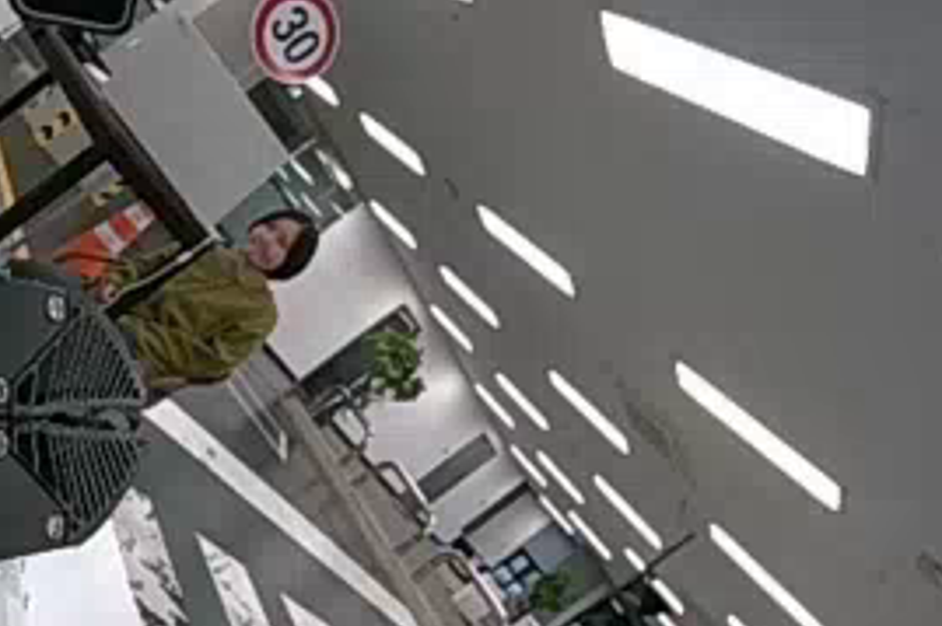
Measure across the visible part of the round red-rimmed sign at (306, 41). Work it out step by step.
Real size: about 41.0 cm
Endpoints: (253, 41), (337, 41)
Size in the image = 337 - 253 = 84 px
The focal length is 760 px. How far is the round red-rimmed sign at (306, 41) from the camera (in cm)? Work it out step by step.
Depth = focal length * real size / size in the image = 760 * 41.0 / 84 = 371.0 cm
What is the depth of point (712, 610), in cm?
787.6
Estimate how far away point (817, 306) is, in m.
3.204
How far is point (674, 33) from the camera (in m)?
2.749
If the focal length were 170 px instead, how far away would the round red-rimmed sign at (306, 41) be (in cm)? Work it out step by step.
Depth = focal length * real size / size in the image = 170 * 41.0 / 84 = 83.0 cm
